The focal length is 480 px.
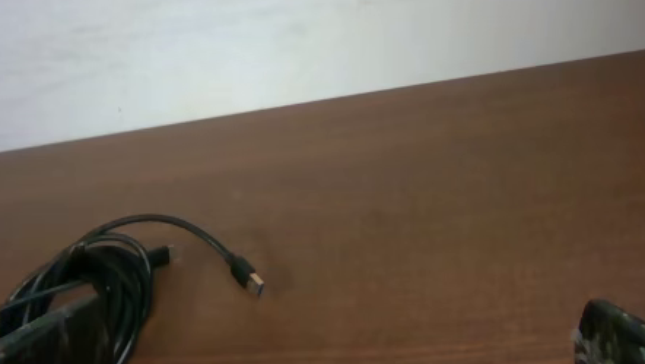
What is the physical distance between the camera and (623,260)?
1.006 ft

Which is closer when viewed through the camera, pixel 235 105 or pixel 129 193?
pixel 129 193

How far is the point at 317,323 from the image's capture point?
320 mm

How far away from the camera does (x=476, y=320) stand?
0.966 feet

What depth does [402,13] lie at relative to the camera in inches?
22.07

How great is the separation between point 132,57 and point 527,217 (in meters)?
0.514

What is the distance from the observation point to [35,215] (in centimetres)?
52.7

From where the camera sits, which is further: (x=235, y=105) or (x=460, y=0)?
(x=235, y=105)

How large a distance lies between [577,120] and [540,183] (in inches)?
4.62

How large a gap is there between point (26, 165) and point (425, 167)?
529 mm

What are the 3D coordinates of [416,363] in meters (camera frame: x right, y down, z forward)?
(0.055, 0.106, 0.280)

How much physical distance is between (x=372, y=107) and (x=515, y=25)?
201mm

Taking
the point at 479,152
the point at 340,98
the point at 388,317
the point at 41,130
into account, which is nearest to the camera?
the point at 388,317

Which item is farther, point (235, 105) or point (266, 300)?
point (235, 105)

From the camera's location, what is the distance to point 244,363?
0.307m

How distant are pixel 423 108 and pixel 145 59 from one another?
362 mm

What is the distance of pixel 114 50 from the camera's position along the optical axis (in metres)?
0.611

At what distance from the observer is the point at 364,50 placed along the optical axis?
58.9 centimetres

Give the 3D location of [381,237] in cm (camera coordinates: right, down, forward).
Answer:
(4.7, 4.4, 37.8)

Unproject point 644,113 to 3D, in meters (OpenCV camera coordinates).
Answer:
(0.318, -0.067, 0.447)

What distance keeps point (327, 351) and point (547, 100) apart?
375mm

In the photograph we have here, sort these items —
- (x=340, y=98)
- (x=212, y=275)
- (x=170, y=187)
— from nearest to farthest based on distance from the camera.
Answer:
(x=212, y=275) → (x=170, y=187) → (x=340, y=98)

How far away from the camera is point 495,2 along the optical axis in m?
0.545
